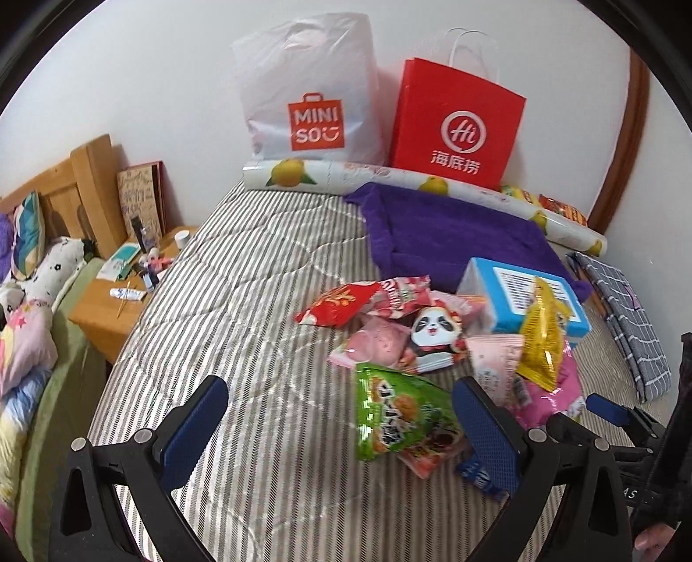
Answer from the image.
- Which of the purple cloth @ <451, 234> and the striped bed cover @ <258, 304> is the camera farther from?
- The purple cloth
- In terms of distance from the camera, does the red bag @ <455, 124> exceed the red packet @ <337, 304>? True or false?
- True
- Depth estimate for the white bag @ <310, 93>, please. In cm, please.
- Approx. 34.9 cm
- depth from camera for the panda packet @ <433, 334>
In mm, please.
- Approx. 202 mm
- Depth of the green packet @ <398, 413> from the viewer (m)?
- Approx. 0.154 m
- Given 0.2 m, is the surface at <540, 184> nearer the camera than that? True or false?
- False
